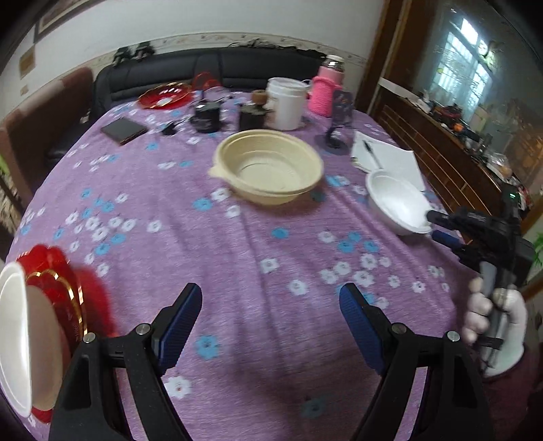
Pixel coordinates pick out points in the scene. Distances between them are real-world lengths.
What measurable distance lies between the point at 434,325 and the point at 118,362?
1.084ft

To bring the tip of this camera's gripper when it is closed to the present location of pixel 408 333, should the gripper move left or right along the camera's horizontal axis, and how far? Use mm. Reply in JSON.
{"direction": "right", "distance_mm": 58}

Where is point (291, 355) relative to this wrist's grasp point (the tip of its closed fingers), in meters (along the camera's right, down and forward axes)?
(0.019, 0.084, 0.038)

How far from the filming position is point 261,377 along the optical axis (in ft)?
0.50

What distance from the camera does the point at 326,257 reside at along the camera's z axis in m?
0.24

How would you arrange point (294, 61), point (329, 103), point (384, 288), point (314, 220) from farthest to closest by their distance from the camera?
point (294, 61) > point (329, 103) > point (314, 220) > point (384, 288)

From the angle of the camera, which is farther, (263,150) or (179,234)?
(263,150)

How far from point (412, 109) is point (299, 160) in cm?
107.9

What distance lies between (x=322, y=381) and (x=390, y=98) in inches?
59.26

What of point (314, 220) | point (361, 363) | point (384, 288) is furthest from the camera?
point (314, 220)

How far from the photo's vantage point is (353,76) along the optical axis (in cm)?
137.7

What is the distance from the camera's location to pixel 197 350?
0.16 meters

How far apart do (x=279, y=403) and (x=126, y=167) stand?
1.309 feet

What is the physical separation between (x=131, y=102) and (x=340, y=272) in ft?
2.37

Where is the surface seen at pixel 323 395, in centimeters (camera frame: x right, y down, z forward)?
(4.9, 15.7, 14.5)

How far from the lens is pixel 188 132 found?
37.7 cm

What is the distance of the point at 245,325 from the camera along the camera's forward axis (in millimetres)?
181

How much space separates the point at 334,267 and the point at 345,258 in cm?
2.3

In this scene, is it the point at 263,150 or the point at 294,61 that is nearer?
the point at 263,150

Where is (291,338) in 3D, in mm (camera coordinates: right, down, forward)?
(20, 105, 180)

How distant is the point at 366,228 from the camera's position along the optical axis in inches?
11.12

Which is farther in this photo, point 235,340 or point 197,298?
point 235,340

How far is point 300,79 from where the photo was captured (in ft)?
3.93

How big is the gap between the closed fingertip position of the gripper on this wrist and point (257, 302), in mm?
78

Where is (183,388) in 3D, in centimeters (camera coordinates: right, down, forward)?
(-7.8, 14.2, 13.2)

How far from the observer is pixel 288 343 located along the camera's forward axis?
0.579 feet

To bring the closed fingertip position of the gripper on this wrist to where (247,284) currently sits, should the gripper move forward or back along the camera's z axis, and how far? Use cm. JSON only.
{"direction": "forward", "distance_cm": 7.7}
